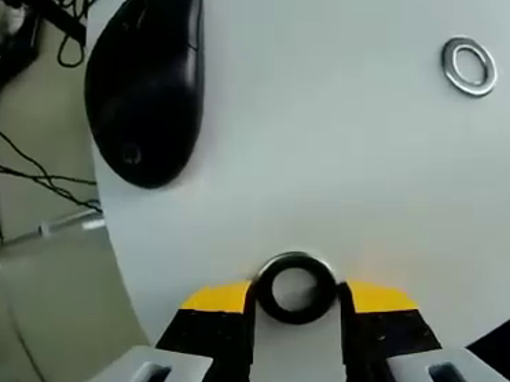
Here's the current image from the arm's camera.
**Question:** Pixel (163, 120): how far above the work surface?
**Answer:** 21 mm

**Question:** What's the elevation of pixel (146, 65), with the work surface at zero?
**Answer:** 26 mm

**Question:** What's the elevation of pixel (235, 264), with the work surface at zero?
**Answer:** 0 mm

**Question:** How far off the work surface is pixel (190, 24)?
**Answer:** 23 mm

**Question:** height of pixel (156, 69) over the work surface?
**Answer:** 26 mm

